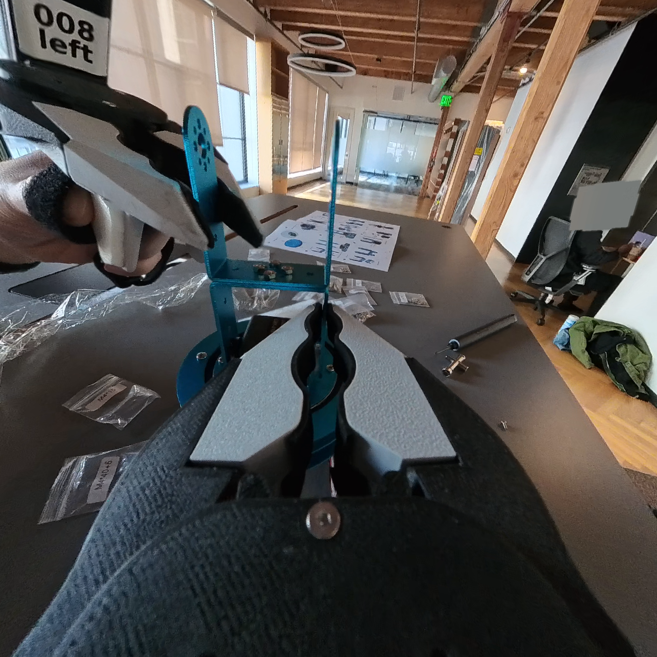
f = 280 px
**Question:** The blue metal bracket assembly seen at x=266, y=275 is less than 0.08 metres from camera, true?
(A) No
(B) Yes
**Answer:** (A)

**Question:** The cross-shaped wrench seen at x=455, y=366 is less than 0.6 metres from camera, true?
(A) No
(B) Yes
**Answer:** (B)

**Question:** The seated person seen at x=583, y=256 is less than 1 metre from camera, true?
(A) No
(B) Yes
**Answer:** (A)

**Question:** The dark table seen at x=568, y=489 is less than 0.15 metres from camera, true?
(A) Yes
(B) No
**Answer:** (B)

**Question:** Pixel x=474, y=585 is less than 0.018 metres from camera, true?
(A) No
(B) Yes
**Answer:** (A)

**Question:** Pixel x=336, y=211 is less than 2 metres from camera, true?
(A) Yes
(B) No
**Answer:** (A)

